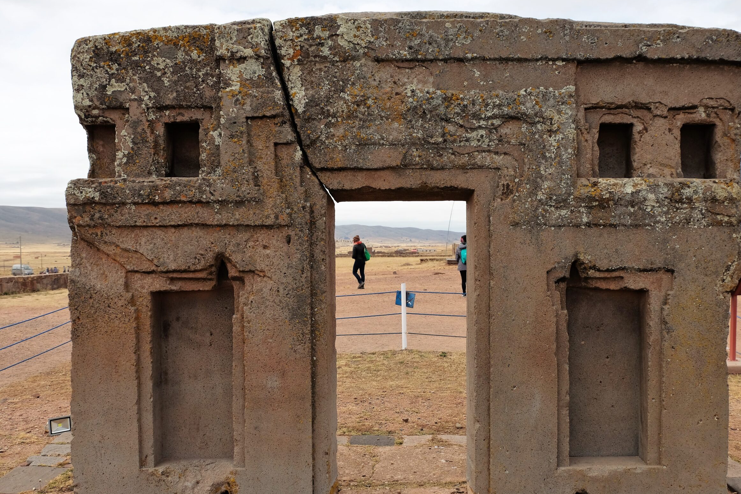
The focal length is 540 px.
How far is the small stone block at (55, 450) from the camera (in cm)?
516.8
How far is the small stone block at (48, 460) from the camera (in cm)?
494.9
